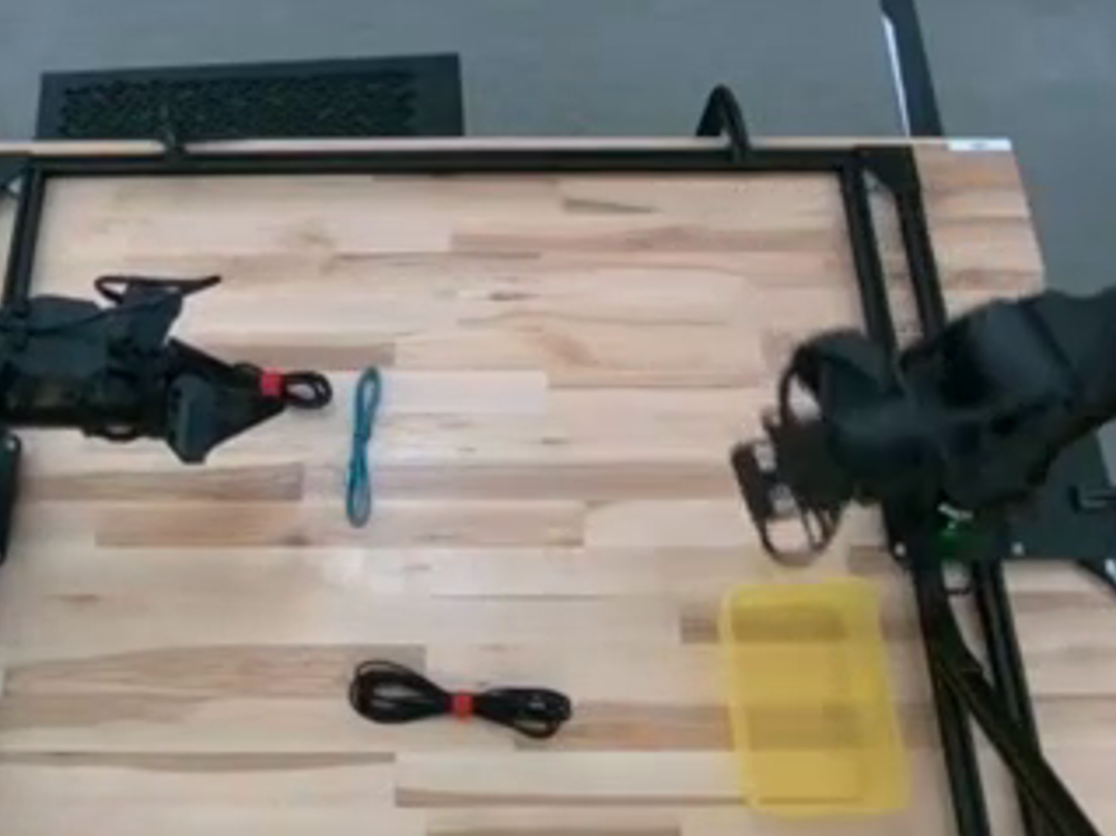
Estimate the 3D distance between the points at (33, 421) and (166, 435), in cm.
9.5
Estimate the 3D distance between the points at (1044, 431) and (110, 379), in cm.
59.3
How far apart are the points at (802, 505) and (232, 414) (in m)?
0.406
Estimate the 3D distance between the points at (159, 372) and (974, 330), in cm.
53.4
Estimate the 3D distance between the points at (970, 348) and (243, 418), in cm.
49.1
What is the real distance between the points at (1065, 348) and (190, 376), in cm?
53.8
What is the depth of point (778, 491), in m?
0.736
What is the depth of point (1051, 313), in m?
0.616
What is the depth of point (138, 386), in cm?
80.4
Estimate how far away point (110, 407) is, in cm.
79.8
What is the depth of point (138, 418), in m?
0.813
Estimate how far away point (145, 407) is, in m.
0.810
